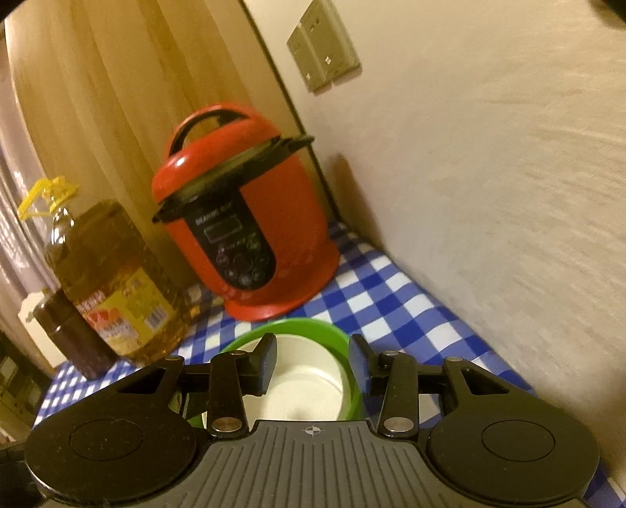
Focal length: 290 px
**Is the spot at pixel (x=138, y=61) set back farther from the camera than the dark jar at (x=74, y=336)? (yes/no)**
No

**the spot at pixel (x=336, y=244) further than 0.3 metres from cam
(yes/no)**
Yes

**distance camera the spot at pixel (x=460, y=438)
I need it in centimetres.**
4.9 centimetres

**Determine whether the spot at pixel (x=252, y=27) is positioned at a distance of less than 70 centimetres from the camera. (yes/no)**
Yes

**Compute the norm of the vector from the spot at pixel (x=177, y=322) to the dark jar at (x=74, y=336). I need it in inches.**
9.8 inches

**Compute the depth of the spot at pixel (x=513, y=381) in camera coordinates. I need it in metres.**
0.187 metres

